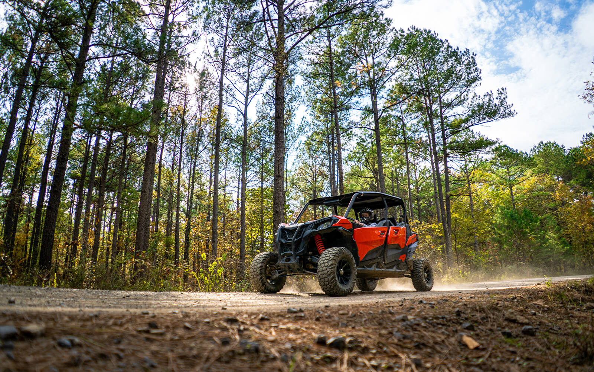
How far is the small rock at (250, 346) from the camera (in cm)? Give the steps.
Endpoints: (240, 346), (259, 346)
Real span ≈ 10.9 cm
Apparent span = 259 - 240 = 19 px
Focal length ≈ 290 px
Distance = focal length · real span / apparent span = 290 · 10.9 / 19 = 166.4 cm
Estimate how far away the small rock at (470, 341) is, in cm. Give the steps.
Endpoints: (462, 334), (478, 346)
Real span ≈ 14.9 cm
Apparent span = √((478 - 462)² + (346 - 334)²) = 20 px
Distance = focal length · real span / apparent span = 290 · 14.9 / 20 = 216.1 cm
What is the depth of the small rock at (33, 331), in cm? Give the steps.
Endpoints: (21, 333), (44, 326)
Real span ≈ 11.3 cm
Apparent span = √((44 - 21)² + (333 - 326)²) = 24 px
Distance = focal length · real span / apparent span = 290 · 11.3 / 24 = 136.5 cm
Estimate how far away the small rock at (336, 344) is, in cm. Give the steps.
Endpoints: (327, 343), (346, 343)
Real span ≈ 12.6 cm
Apparent span = 346 - 327 = 19 px
Distance = focal length · real span / apparent span = 290 · 12.6 / 19 = 192.3 cm
